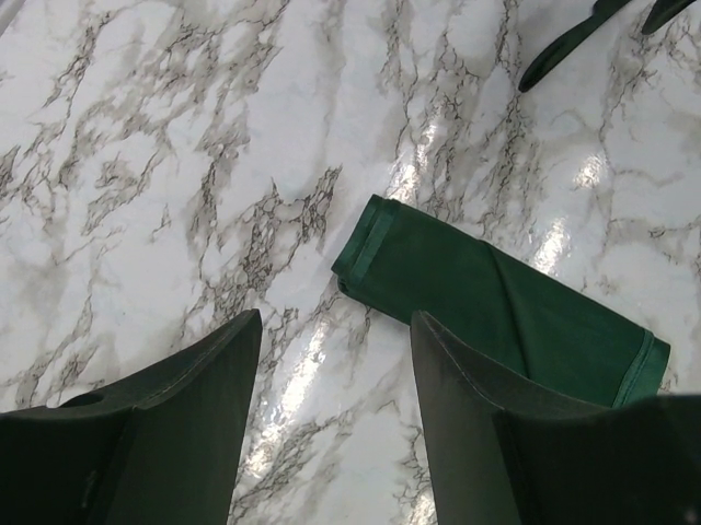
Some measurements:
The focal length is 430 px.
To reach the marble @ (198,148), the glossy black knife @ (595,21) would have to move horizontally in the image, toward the left.
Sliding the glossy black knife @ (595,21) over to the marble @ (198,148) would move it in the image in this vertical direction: down.
